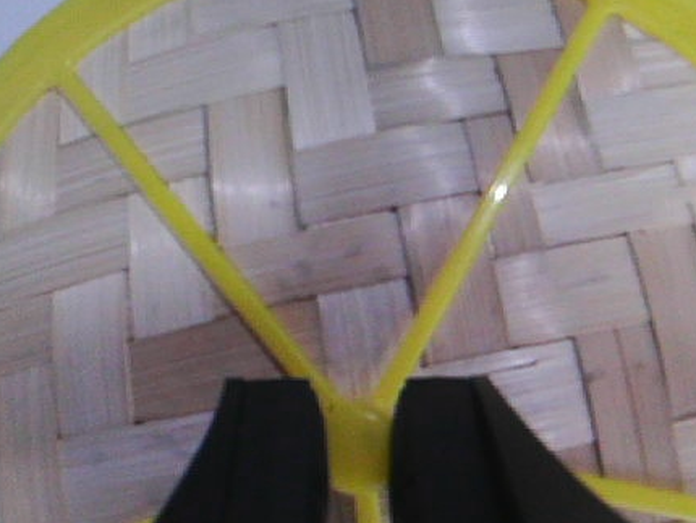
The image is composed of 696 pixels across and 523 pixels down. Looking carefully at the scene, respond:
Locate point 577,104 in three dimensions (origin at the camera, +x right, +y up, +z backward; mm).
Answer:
(45, 31, -156)

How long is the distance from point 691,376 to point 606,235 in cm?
2.9

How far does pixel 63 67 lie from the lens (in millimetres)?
160

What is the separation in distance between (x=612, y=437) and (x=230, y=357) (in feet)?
0.227

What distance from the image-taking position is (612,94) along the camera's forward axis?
0.157 m

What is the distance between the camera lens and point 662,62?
0.160m

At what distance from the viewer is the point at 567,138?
0.154 m

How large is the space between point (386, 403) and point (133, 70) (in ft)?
0.273

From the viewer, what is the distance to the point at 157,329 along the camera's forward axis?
0.147 meters

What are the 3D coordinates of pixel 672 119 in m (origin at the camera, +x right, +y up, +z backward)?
(0.064, 0.028, -0.157)

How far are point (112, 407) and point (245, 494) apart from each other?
0.064 m

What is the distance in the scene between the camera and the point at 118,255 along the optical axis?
0.494 ft

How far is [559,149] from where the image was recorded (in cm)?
15.3

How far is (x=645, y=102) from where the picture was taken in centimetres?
15.7

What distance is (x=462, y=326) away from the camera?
0.473ft

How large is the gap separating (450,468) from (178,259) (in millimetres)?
73

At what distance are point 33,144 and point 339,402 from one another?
0.263ft

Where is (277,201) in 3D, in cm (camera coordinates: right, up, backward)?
(-1.3, 1.1, -15.0)
